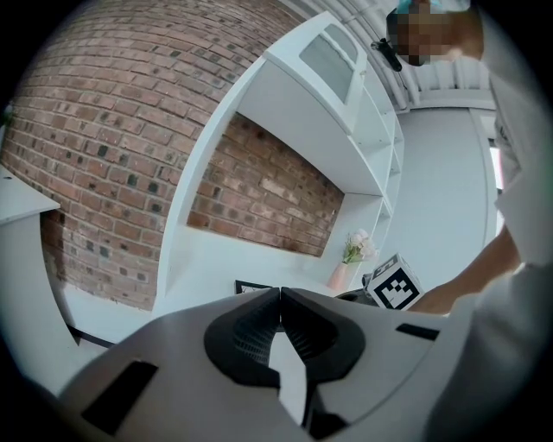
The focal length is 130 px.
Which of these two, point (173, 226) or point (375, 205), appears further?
point (375, 205)

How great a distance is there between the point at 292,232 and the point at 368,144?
70.5cm

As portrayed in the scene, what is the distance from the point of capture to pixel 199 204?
44.2 cm

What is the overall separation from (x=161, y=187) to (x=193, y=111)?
30.2 cm

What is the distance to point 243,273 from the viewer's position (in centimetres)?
41.1

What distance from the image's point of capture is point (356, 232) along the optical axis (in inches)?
20.46

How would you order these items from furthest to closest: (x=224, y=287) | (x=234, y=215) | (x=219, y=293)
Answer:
(x=234, y=215), (x=224, y=287), (x=219, y=293)

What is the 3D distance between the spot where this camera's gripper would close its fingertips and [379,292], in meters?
0.150

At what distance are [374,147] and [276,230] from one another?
0.757 metres

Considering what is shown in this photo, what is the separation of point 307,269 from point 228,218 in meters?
0.500

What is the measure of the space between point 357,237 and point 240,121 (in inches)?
26.25

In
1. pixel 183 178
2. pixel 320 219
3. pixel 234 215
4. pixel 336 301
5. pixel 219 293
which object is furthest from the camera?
pixel 320 219

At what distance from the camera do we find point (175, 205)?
163 mm

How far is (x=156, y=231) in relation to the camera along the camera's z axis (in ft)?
1.245

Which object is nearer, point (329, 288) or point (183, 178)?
point (183, 178)

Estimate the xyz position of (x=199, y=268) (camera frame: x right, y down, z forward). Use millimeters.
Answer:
(-225, 129, 326)

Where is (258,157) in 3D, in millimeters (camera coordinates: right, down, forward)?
(-84, -275, 514)

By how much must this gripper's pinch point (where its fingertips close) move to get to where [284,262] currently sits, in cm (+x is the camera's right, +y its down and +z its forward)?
(2.1, 14.1, 50.1)

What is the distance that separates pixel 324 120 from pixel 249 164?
0.324 metres

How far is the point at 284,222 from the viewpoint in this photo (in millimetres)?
659

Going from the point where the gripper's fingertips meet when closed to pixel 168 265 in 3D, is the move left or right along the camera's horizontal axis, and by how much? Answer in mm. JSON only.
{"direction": "left", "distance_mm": 205}

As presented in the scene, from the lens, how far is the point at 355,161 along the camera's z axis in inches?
16.12

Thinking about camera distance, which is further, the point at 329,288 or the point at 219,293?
the point at 329,288

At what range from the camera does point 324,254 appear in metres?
0.736

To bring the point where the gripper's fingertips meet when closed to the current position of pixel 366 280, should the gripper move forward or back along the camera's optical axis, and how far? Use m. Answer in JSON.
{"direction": "forward", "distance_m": 0.095}

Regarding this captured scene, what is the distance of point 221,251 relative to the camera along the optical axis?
0.444 meters

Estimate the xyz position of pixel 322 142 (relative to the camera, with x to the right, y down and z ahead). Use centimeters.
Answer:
(14.9, -27.5, 39.1)
